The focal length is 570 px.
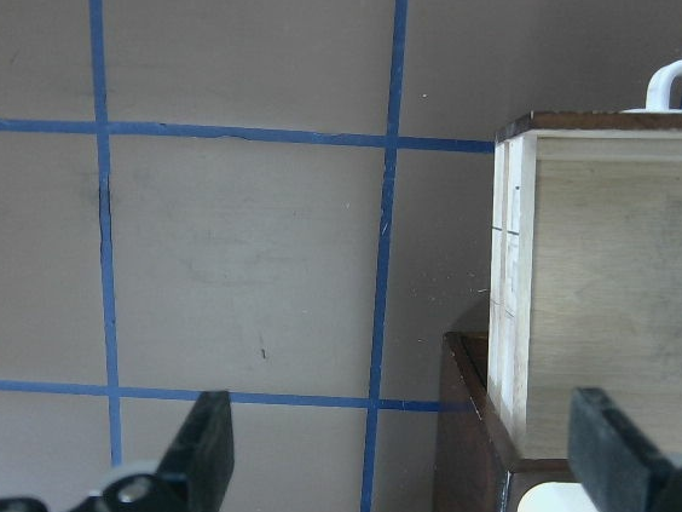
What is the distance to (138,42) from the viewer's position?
45.7cm

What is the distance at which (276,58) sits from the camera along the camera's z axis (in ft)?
1.50

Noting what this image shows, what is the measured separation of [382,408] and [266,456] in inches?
4.70

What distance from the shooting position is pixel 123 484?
9.9 cm

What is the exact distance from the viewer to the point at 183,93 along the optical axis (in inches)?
18.28

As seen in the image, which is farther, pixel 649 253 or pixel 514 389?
pixel 649 253

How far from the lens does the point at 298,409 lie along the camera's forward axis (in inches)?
20.54

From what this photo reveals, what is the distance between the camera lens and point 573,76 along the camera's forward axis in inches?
17.78

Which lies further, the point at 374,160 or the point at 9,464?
the point at 9,464

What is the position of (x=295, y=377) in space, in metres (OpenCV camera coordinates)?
(-0.041, 0.110, 0.515)

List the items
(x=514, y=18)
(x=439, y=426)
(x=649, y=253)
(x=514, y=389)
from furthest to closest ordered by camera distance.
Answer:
(x=439, y=426) > (x=514, y=18) > (x=649, y=253) > (x=514, y=389)

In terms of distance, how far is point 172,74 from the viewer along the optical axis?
18.16 inches

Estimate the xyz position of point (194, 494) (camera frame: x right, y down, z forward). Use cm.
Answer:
(-2.9, 4.8, 11.4)

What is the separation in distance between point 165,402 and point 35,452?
13.6cm

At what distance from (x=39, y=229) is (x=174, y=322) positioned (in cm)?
13.9

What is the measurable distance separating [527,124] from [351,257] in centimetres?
22.5

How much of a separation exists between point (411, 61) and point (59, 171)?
30.6 centimetres

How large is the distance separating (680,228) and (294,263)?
0.963 ft

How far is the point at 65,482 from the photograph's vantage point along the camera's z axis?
1.788 ft

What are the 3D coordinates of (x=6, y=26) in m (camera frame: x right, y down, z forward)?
(-0.266, -0.183, 0.457)

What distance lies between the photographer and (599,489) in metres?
0.12

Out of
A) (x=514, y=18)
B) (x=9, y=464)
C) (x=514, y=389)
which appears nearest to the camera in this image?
(x=514, y=389)

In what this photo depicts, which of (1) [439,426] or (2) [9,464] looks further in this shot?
(2) [9,464]
